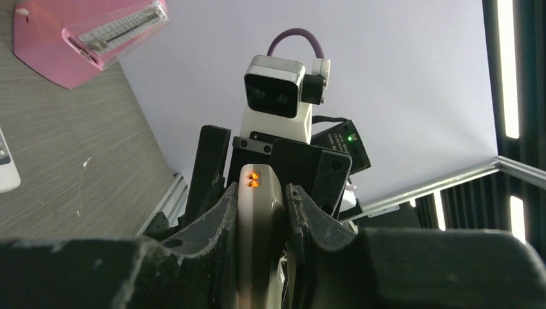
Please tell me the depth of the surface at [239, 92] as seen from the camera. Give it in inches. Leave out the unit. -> 29.0
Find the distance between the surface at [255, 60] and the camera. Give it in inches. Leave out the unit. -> 8.4
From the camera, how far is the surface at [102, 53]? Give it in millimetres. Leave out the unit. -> 431
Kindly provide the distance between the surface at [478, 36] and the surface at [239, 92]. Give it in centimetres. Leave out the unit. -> 65.3
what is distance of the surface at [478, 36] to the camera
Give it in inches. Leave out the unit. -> 28.8
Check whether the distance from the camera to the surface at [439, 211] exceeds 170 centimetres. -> yes
